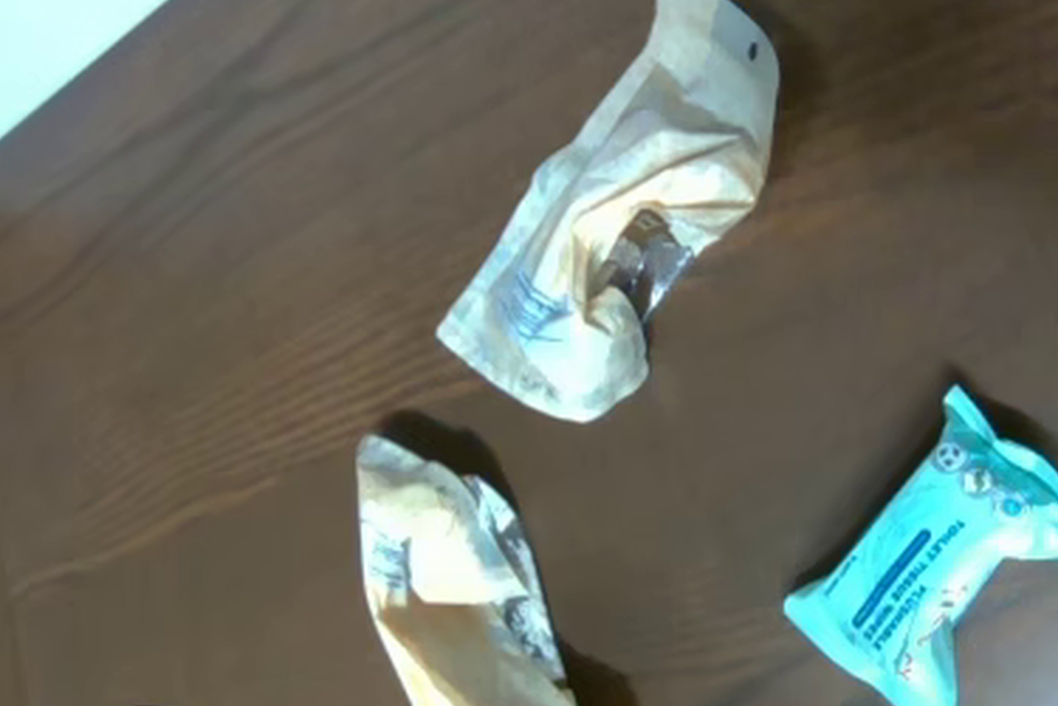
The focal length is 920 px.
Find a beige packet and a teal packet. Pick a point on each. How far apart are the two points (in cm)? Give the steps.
Beige packet: pixel (661, 159), depth ≈ 40.4 cm
Teal packet: pixel (988, 506), depth ≈ 34.4 cm
Difference in the image plane ≈ 19.1 cm
Depth difference = 40.4 - 34.4 = 6.0 cm
Straight-line distance = √(difference in the image plane² + depth difference²) = √(19.1² + 6.0²) = 20.0 cm
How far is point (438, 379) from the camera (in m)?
0.516
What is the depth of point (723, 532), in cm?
43.9
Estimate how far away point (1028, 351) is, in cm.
38.3
